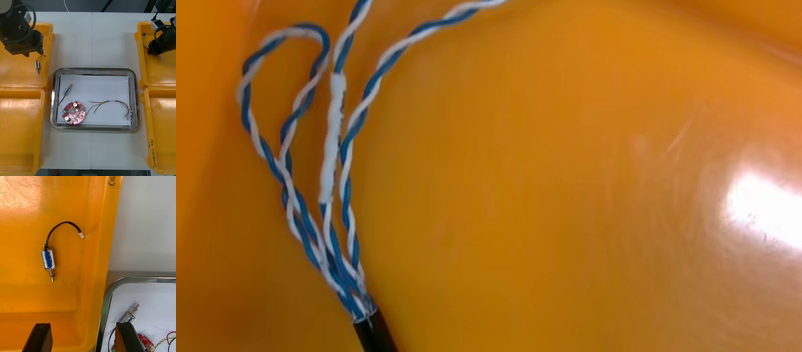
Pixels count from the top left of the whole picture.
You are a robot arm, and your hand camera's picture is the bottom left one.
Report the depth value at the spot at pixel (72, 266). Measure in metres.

0.224

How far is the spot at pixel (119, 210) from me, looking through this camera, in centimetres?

20.6

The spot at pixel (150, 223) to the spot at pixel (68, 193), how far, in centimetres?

13.1

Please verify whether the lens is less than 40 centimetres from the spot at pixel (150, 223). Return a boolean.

True

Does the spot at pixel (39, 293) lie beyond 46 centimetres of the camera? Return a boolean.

False

